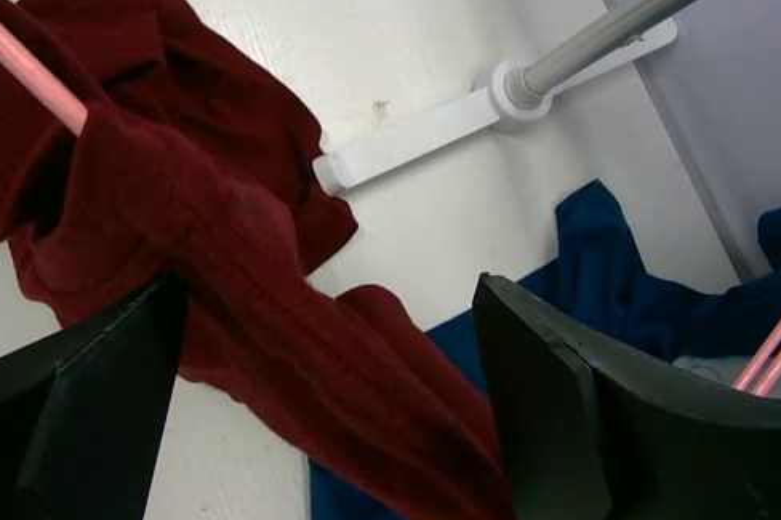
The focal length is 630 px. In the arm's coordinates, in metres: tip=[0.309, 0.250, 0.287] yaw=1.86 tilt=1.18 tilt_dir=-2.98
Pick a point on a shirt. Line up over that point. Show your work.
Shirt: at (221, 236)
Going straight down, the gripper lands at: (209, 356)
Error right in the image ≈ -0.026 m
Error up in the image ≈ 0.008 m
Image right, in the arm's axes = (cos(yaw), sin(yaw)) = (cos(1.86), sin(1.86)) = (-0.285, 0.958)
Image up, in the arm's axes = (-sin(yaw), cos(yaw)) = (-0.958, -0.285)
Move = error right × image right + error up × image up = -0.026 × (-0.285, 0.958) + 0.008 × (-0.958, -0.285) = (0.000, -0.027) m
Goal = tip + move = (0.309, 0.250) + (0.000, -0.027) = (0.309, 0.223) m
Length of the move = √(0.000² + (-0.027)²) = 0.027 m
Lined up before the move (within 0.02 m)? 0.027 ≥ 0.02, so no
